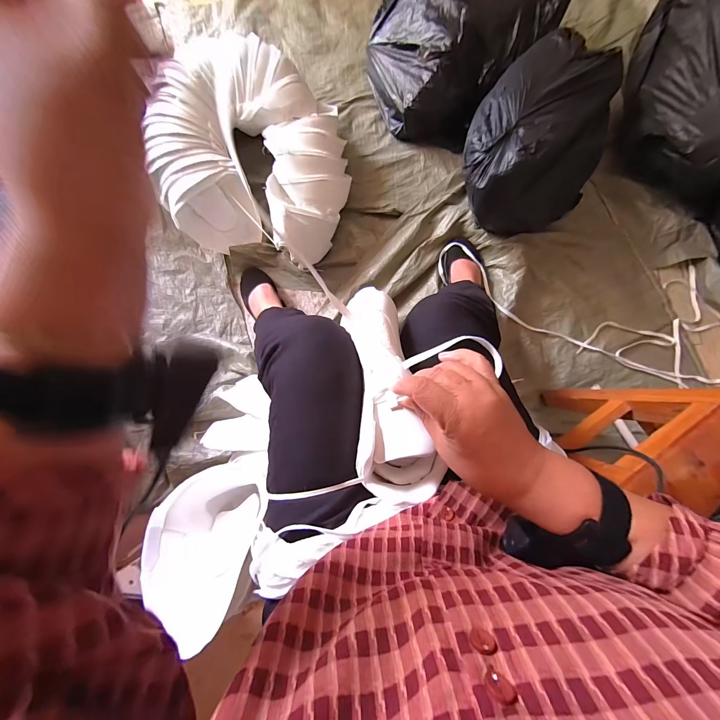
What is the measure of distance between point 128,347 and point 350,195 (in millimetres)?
804

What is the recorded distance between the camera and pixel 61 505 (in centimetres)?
14.4

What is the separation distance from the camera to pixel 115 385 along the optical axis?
0.157 m

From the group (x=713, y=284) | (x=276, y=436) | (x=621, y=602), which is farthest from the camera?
(x=713, y=284)

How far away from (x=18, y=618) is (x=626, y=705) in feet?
0.850

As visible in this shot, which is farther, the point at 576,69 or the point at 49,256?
the point at 576,69

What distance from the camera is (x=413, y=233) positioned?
2.684 feet

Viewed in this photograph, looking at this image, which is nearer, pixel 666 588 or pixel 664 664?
pixel 664 664

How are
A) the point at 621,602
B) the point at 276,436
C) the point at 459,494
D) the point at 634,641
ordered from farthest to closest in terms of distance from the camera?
the point at 276,436 > the point at 459,494 > the point at 621,602 > the point at 634,641

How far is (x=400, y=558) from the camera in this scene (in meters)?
0.264

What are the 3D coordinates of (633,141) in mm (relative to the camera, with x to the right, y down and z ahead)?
(677, -541, 778)

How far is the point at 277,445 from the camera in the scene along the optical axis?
14.12 inches

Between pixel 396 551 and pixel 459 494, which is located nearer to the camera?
pixel 396 551

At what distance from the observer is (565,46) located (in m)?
0.691

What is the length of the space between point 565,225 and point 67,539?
1.041m

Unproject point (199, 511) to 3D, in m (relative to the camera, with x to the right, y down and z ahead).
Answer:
(-0.251, 0.237, 0.491)

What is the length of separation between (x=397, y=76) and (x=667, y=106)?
0.658 metres

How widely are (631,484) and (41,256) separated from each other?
22.30 inches

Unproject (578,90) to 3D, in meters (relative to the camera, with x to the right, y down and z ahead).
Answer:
(0.454, -0.560, 0.653)

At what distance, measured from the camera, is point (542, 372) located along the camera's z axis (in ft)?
2.645

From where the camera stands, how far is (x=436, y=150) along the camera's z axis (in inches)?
34.41

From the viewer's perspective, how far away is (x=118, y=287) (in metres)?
0.154

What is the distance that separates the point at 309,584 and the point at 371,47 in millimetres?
1115
